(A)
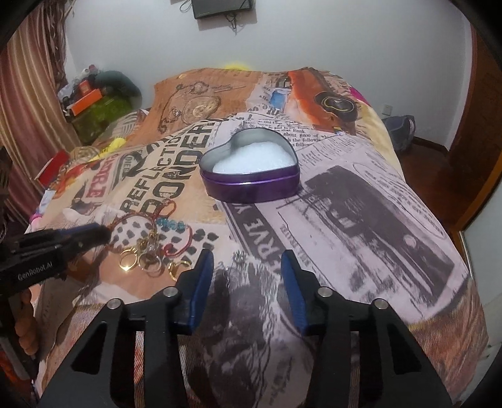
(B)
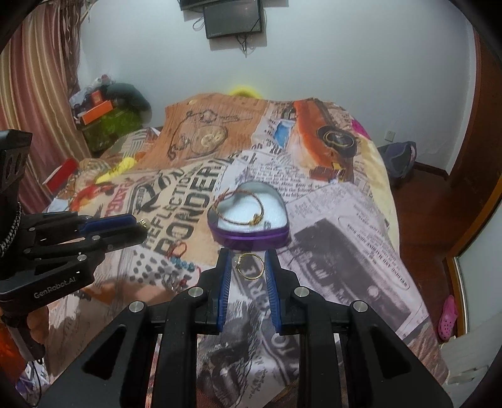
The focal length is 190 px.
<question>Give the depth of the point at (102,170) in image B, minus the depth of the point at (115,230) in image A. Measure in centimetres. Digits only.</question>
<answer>61.3</answer>
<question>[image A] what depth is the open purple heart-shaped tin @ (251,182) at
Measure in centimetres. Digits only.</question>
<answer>16.8</answer>
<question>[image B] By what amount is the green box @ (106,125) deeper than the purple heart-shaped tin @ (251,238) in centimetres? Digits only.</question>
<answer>94.3</answer>
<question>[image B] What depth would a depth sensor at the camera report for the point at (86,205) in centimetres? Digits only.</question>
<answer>33.6</answer>
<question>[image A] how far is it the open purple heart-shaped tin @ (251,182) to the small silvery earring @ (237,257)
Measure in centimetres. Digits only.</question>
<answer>6.6</answer>
